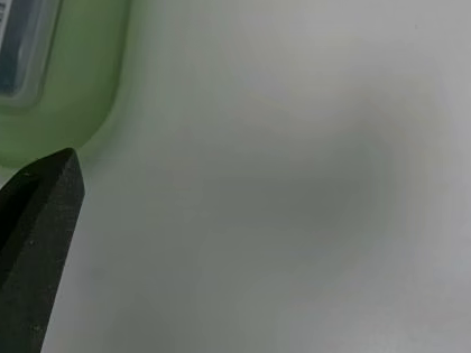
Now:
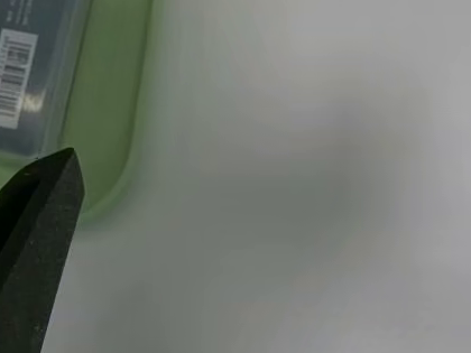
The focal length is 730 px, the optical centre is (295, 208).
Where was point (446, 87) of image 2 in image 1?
[451, 35]
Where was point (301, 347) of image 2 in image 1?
[293, 304]
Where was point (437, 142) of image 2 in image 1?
[440, 92]
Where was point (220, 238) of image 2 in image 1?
[210, 188]
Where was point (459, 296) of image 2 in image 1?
[459, 253]
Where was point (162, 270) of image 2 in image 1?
[148, 221]
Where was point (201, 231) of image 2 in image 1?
[190, 181]
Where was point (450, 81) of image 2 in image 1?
[454, 28]
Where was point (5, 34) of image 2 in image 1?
out of view
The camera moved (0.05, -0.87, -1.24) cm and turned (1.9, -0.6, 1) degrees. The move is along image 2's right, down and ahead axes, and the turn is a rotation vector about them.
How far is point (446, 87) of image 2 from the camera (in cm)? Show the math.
In image 1: (451, 35)
Lens distortion: small
Without the rotation = (451, 35) rotated by (-1.9, 0.6, -1) degrees = (455, 57)
Parallax in y = 57 - 87 = -30 px
Pixels from centre = 57 - 208 = -151 px
Depth = (focal length × move down - pixels from centre × move ahead) / parallax = (730 × (-0.87) - (-151) × (-1.24)) / (-30) = (-635.1 - 187.24) / (-30) = -822.34 / (-30) = 27.4 cm
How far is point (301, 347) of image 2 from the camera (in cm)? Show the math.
In image 1: (293, 304)
Lens distortion: small
Without the rotation = (293, 304) rotated by (-1.9, 0.6, -1) degrees = (303, 329)
Parallax in y = 329 - 347 = -18 px
Pixels from centre = 329 - 208 = 121 px
Depth = (focal length × move down - pixels from centre × move ahead) / parallax = (730 × (-0.87) - 121 × (-1.24)) / (-18) = (-635.1 - (-150.04)) / (-18) = -485.06 / (-18) = 26.9 cm
